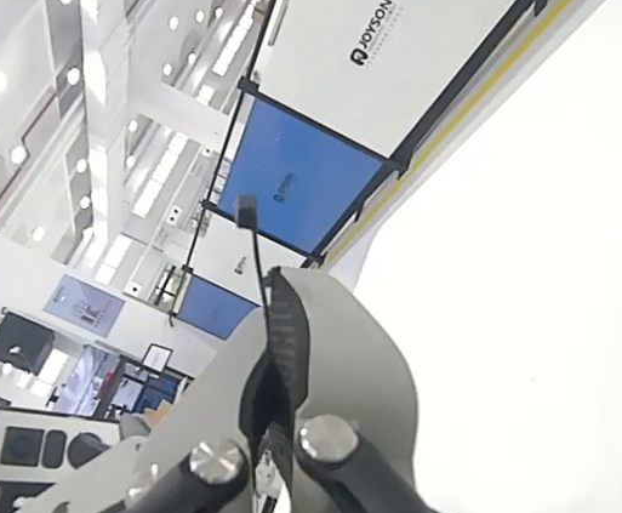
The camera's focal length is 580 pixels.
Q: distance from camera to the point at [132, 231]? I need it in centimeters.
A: 699.2
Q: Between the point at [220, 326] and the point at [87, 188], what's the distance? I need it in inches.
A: 122.7
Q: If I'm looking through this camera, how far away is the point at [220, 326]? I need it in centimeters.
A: 589.5
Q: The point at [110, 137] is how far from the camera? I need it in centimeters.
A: 727.7
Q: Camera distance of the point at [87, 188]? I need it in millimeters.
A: 7490
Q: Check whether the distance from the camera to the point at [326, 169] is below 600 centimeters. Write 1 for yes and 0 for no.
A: 1
